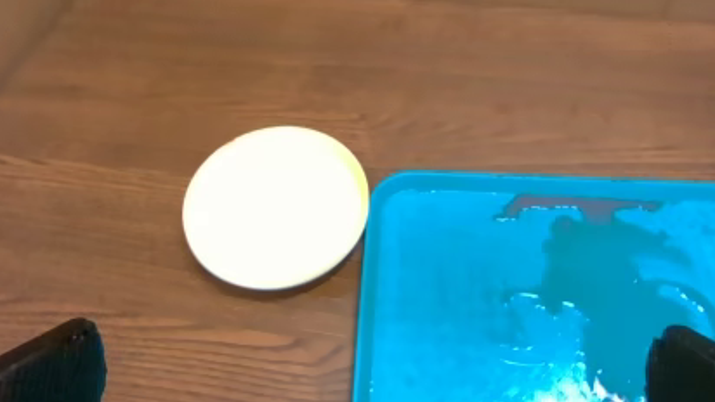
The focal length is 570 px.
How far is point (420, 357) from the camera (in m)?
0.49
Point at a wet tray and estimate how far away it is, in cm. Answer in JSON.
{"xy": [427, 271], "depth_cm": 54.4}
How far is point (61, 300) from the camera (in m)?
0.53
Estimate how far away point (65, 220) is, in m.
0.59
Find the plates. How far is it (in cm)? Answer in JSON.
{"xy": [275, 207], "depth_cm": 59.3}
